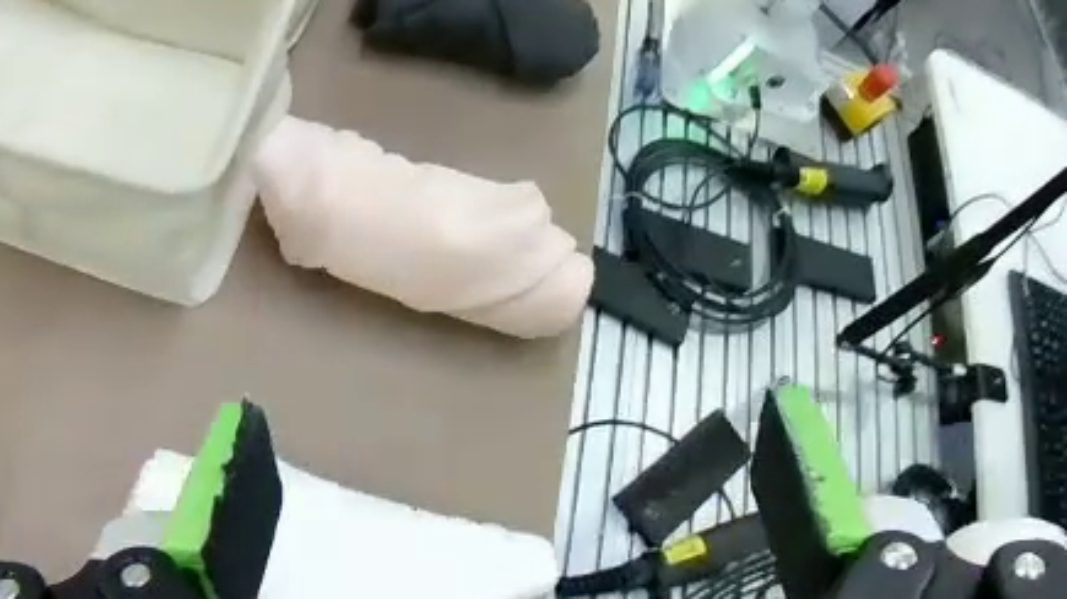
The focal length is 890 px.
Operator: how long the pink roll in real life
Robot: I make the pink roll about 0.231 m.
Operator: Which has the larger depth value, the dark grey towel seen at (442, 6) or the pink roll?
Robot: Looks like the dark grey towel.
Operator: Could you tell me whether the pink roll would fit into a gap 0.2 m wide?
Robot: yes
